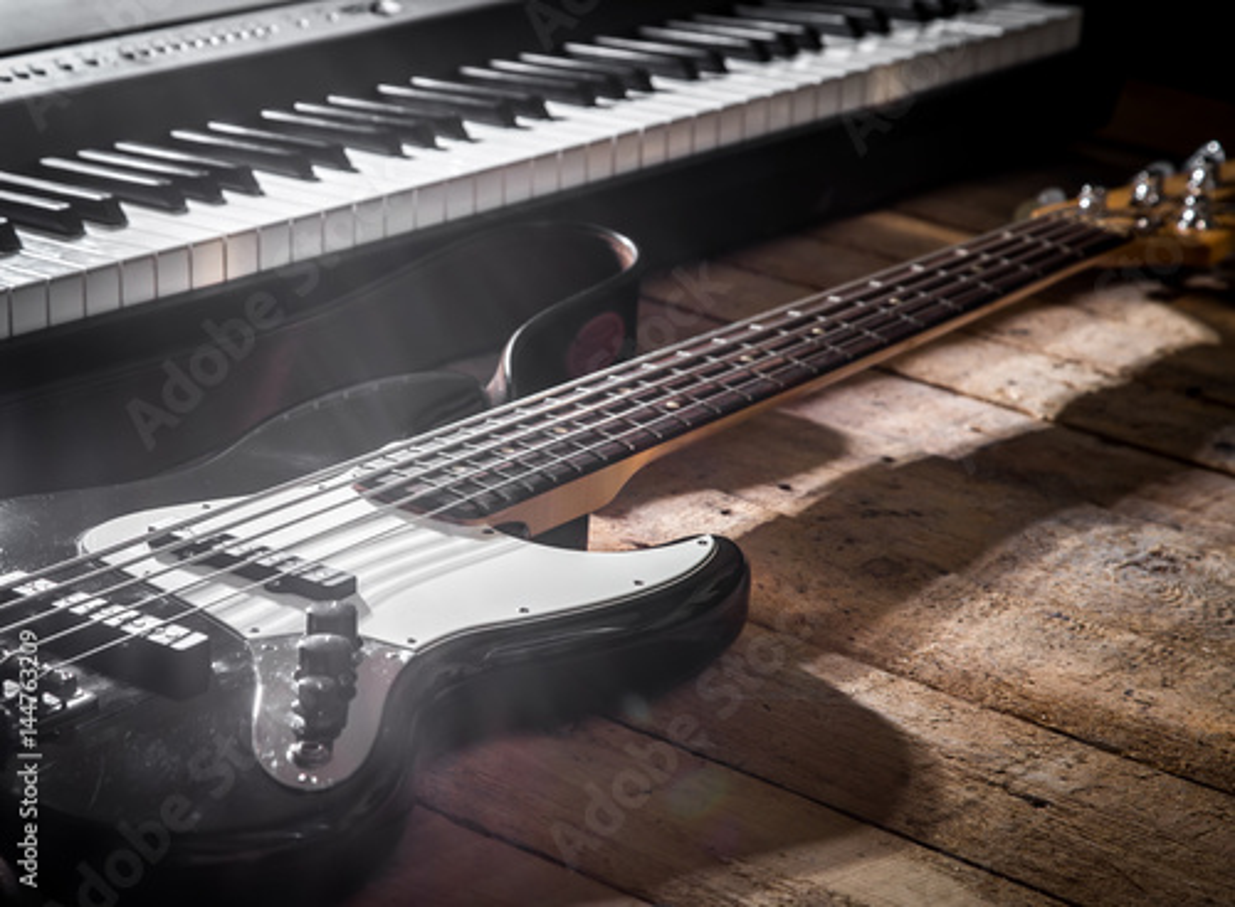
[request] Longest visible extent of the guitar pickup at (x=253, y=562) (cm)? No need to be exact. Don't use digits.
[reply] Nine centimetres.
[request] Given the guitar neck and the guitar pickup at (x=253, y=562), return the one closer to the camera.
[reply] The guitar pickup.
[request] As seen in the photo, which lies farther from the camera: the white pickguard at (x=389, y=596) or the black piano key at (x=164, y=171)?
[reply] The black piano key.
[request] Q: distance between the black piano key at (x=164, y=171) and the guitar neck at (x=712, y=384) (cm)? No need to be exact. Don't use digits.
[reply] Thirty-three centimetres.
